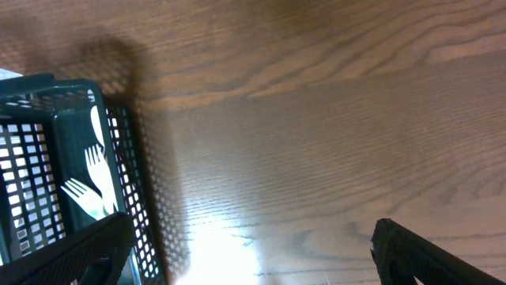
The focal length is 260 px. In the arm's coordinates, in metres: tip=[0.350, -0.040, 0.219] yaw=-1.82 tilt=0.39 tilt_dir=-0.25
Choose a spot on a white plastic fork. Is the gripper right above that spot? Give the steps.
White plastic fork: pixel (83, 195)
Where the gripper would land: (251, 162)
Gap right in the picture ≈ -0.206 m
Gap up in the picture ≈ -0.040 m
Picture right, in the arm's axes = (cos(yaw), sin(yaw)) = (cos(-1.82), sin(-1.82)) = (-0.247, -0.969)
Picture up, in the arm's axes = (-sin(yaw), cos(yaw)) = (0.969, -0.247)
Move = gap right × picture right + gap up × picture up = -0.206 × (-0.247, -0.969) + (-0.040) × (0.969, -0.247) = (0.012, 0.209) m
New position = tip + move = (0.350, -0.040) + (0.012, 0.209) = (0.362, 0.169) m
Length of the move = √(0.012² + 0.209²) = 0.209 m
Lined up (within 0.02 m)? 0.209 ≥ 0.02, so no
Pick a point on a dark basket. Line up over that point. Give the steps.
Dark basket: pixel (46, 129)
Where the gripper would land: (251, 162)
Gap right in the picture ≈ -0.249 m
Gap up in the picture ≈ 0.040 m
Picture right, in the arm's axes = (cos(yaw), sin(yaw)) = (cos(-1.82), sin(-1.82)) = (-0.247, -0.969)
Picture up, in the arm's axes = (-sin(yaw), cos(yaw)) = (0.969, -0.247)
Move = gap right × picture right + gap up × picture up = -0.249 × (-0.247, -0.969) + 0.040 × (0.969, -0.247) = (0.100, 0.231) m
New position = tip + move = (0.350, -0.040) + (0.100, 0.231) = (0.450, 0.191) m
Length of the move = √(0.100² + 0.231²) = 0.252 m
Lined up already (within 0.02 m)? 0.252 ≥ 0.02, so no
